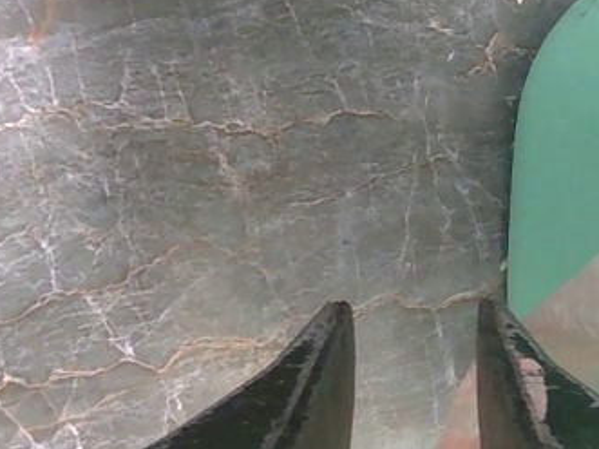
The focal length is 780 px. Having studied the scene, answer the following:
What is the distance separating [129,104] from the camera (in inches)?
7.16

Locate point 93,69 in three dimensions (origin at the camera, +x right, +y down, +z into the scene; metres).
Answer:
(-0.044, -0.034, 0.178)

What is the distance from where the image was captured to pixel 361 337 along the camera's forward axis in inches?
8.32

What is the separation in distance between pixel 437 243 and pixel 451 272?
1.0 centimetres

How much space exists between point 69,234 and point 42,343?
0.085ft

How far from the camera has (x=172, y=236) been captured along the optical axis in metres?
0.19

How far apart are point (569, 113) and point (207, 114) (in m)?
0.08

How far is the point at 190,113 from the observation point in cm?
18.6

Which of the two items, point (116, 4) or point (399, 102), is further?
point (399, 102)

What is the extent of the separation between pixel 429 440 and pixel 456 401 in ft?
0.05

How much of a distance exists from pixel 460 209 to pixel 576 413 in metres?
0.13

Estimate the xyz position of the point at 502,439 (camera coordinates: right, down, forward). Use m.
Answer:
(0.026, 0.027, 0.096)

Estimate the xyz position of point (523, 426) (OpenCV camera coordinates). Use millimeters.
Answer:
(25, 23, 86)

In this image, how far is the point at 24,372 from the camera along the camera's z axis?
0.619 ft

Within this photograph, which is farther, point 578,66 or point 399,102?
point 399,102

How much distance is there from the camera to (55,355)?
7.47 inches

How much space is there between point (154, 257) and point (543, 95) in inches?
4.03

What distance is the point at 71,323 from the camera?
0.19m

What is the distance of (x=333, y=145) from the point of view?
7.78 inches

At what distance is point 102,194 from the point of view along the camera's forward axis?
0.606 ft
